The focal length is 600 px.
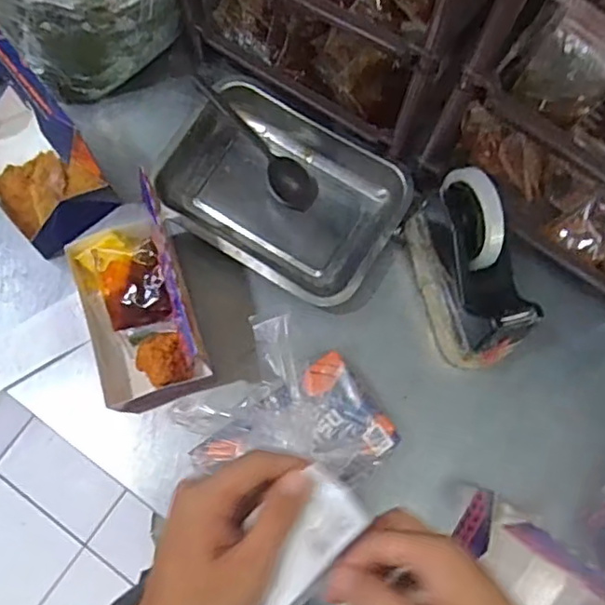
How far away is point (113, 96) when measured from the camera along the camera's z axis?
2.423 ft

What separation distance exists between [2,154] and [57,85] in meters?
0.104

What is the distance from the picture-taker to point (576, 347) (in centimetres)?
67.1

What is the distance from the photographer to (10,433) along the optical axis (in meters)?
1.469

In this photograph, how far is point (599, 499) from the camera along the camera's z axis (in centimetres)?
62.3

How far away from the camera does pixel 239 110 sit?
70.3 cm

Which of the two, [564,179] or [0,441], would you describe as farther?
[0,441]

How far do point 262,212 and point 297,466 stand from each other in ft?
1.239

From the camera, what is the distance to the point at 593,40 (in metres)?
0.514

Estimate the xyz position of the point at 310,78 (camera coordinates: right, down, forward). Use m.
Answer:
(0.008, -0.249, 0.695)

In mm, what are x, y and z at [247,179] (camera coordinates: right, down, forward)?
(-63, -138, 687)

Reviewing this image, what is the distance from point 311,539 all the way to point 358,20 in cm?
44.3

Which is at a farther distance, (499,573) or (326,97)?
(326,97)

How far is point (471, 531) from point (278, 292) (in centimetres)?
31.5

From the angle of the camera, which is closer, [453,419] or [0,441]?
[453,419]

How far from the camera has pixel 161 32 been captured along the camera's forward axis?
68.1 centimetres

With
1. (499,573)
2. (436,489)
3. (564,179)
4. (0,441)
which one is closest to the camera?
(499,573)

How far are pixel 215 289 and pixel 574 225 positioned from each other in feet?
1.271

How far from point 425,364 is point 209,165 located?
13.08 inches

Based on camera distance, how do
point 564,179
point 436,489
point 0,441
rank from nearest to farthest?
point 436,489 → point 564,179 → point 0,441

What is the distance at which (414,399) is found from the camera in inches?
25.64

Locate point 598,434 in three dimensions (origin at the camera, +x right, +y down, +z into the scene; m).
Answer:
(0.315, 0.142, 0.658)

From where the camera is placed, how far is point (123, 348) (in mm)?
626
